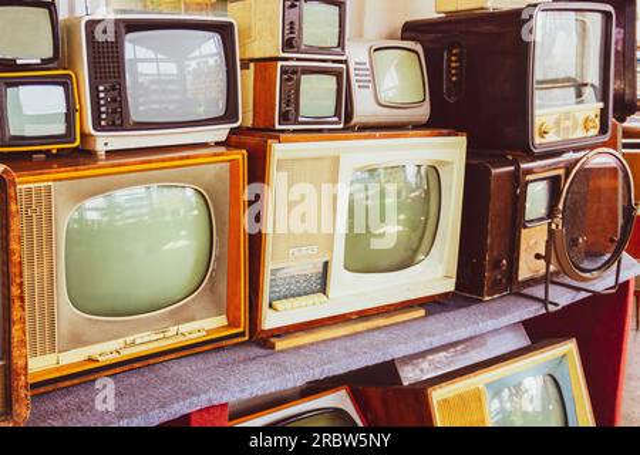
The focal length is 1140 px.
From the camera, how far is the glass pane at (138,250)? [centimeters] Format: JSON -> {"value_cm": 279.4}
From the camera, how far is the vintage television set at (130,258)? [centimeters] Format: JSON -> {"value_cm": 278.3}
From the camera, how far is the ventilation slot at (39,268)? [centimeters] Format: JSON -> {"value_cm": 258.6}
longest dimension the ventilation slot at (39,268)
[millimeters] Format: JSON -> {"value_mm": 384}
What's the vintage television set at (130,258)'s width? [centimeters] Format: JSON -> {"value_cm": 60.3}
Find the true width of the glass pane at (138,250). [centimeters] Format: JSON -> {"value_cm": 39.2}
